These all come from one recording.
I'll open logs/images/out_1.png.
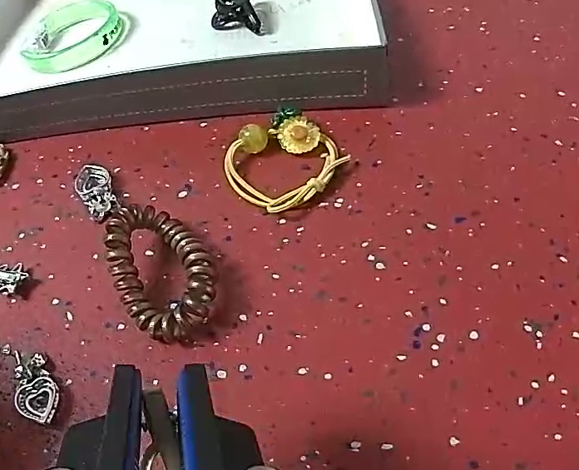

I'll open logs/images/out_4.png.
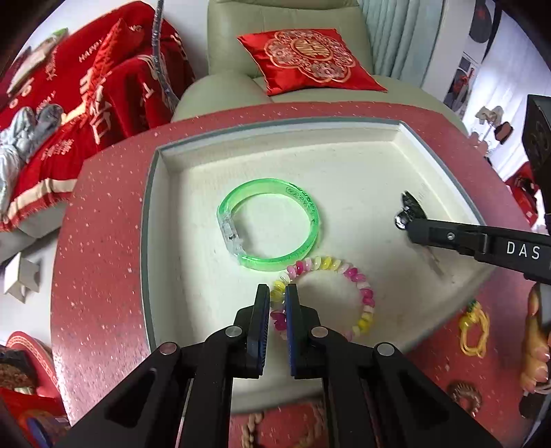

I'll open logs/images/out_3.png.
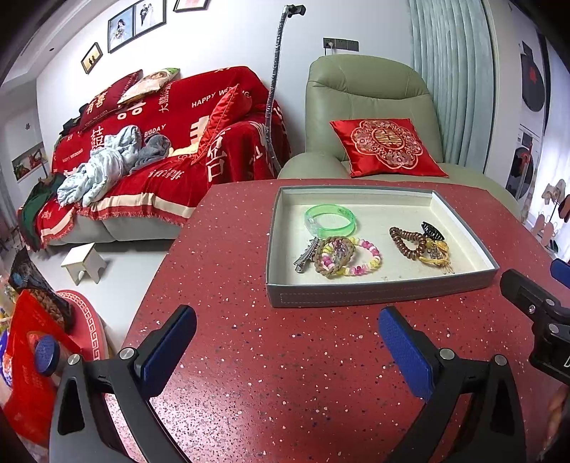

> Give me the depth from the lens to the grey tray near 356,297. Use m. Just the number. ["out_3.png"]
0.203
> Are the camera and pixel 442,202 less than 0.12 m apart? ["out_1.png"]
no
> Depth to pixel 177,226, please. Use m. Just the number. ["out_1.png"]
0.208
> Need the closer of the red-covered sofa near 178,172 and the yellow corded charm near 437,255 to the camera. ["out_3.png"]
yellow corded charm
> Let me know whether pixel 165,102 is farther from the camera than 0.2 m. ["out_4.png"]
yes
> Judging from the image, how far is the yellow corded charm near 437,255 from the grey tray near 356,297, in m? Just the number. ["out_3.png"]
0.144
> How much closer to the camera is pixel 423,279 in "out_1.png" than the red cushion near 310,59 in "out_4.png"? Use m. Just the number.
0.294
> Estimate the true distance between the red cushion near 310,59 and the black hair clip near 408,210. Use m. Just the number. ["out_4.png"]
0.624
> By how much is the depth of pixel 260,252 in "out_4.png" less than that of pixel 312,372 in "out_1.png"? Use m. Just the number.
0.024
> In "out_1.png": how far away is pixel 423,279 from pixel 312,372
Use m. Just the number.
0.057
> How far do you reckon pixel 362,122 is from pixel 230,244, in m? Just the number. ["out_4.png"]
0.201
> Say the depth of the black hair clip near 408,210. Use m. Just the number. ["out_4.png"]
0.159
